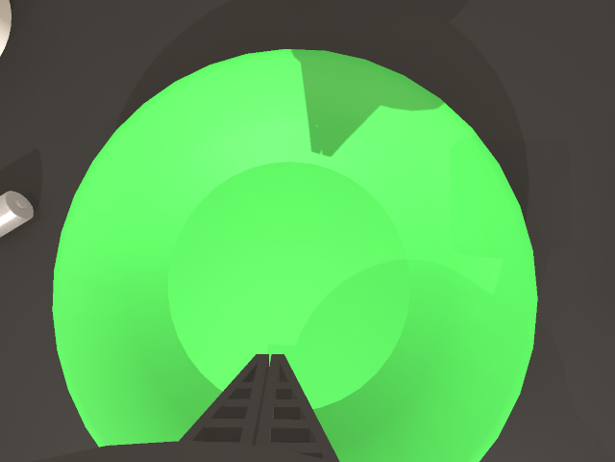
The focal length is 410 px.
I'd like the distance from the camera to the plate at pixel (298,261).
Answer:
16.1 centimetres.
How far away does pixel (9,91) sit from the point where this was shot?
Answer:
19.7 centimetres.
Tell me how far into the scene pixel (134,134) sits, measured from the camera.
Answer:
16.0 centimetres.
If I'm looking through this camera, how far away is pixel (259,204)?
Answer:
16.6 centimetres.
